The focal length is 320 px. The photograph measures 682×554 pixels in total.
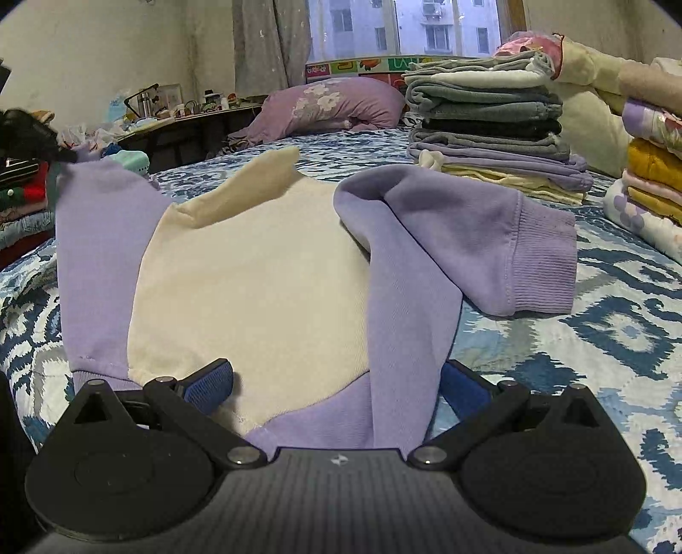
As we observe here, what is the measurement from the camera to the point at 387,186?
8.89 inches

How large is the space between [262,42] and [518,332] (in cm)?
210.7

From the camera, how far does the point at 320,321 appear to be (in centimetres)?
16.7

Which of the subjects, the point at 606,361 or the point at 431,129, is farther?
the point at 431,129

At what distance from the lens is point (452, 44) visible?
124.7 cm

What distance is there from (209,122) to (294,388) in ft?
7.109

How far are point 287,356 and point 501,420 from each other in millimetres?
107

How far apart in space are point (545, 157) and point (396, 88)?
1447 millimetres

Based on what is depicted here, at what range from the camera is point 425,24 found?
1237 mm

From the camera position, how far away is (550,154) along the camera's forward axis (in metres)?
0.347

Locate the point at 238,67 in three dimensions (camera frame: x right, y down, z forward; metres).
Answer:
(-0.634, -1.416, 1.601)

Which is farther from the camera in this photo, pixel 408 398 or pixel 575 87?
pixel 575 87

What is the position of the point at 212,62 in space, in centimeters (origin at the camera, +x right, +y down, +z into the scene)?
(-89.3, -161.7, 171.5)

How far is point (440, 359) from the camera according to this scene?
14.1 centimetres

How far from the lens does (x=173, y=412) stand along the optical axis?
6.7 cm

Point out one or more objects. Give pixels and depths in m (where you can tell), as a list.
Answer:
- sweater [256,277]: 0.201 m
- lilac sleeve [102,239]
- bed [596,341]: 0.137 m

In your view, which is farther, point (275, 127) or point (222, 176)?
point (275, 127)

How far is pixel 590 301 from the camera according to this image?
0.553ft
